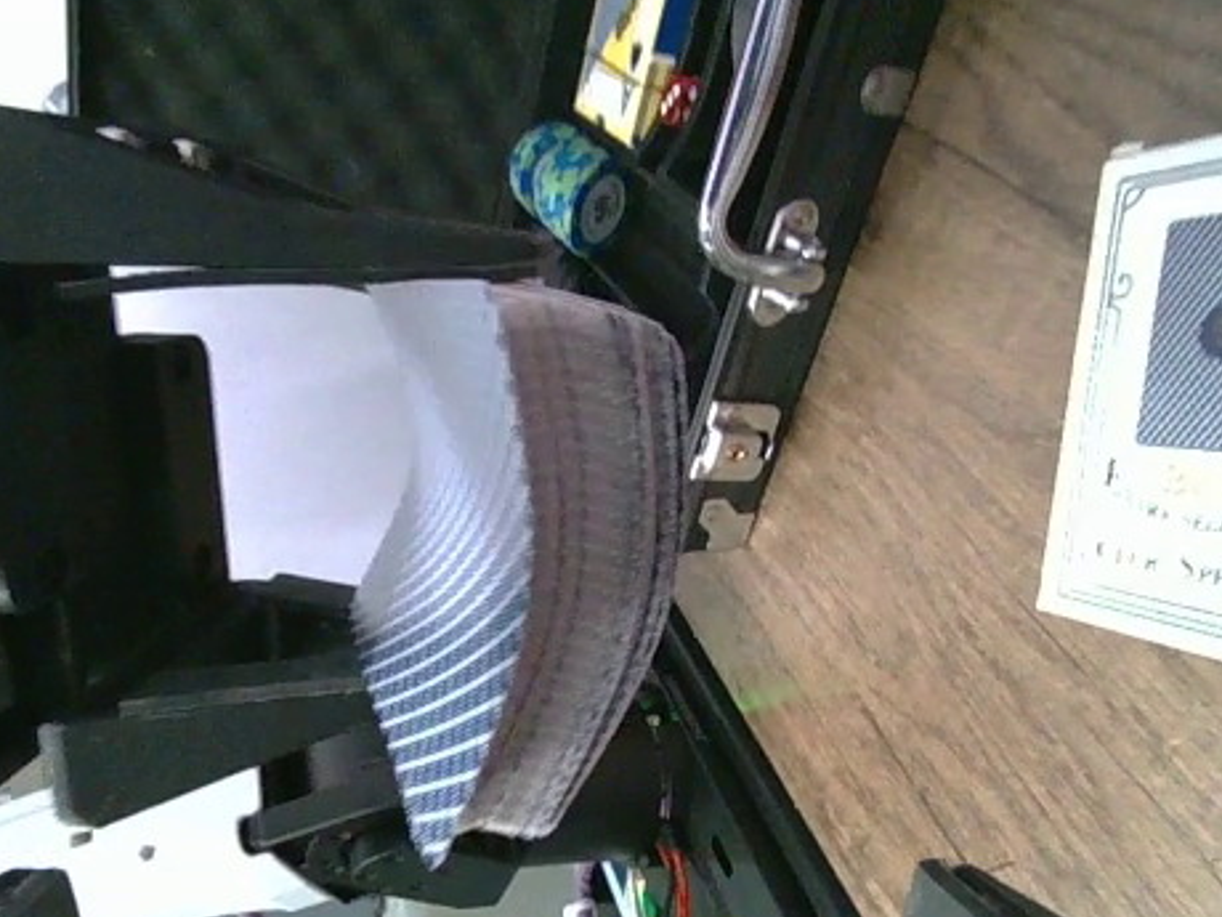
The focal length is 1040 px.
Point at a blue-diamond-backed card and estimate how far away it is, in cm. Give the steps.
Location: (1188, 524)
Opposite edges: (1183, 144), (1183, 649)
Size in pixels = 649 - 144 = 505 px
Actual size ≈ 8.9 cm
Distance = focal length × actual size / size in pixels = 1040 × 8.9 / 505 = 18.3 cm
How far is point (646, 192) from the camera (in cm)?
40.5
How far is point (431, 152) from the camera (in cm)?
48.0
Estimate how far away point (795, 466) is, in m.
0.33
